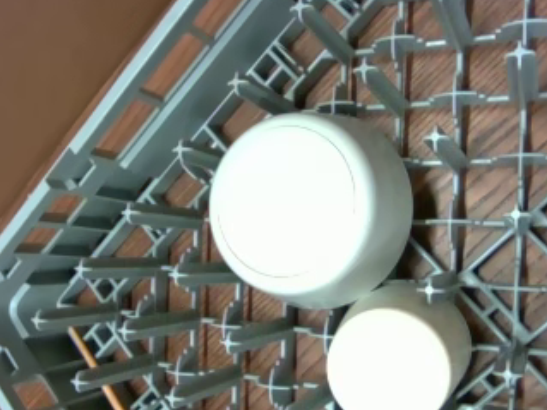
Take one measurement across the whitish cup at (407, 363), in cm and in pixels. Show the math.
True size ~ 5.8 cm
Opposite edges: (338, 329), (455, 388)
Size in the image = sqrt((455 - 338)**2 + (388 - 329)**2) = 131 px
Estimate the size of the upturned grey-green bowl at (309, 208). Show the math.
True size ~ 11.3 cm
Opposite edges: (210, 211), (412, 211)
Size in the image = 412 - 210 = 202 px
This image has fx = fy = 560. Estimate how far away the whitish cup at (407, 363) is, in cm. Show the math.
Distance = focal length * true size / size in the image = 560 * 5.8 / 131 = 24.8 cm
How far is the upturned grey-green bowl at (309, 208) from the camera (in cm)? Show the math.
Distance = focal length * true size / size in the image = 560 * 11.3 / 202 = 31.3 cm
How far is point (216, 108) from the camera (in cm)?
39.9
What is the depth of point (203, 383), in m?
0.355
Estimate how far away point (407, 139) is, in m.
0.358
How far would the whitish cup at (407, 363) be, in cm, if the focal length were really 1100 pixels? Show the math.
Distance = focal length * true size / size in the image = 1100 * 5.8 / 131 = 48.7 cm
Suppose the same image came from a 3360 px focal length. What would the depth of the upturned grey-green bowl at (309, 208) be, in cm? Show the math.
Distance = focal length * true size / size in the image = 3360 * 11.3 / 202 = 188.0 cm
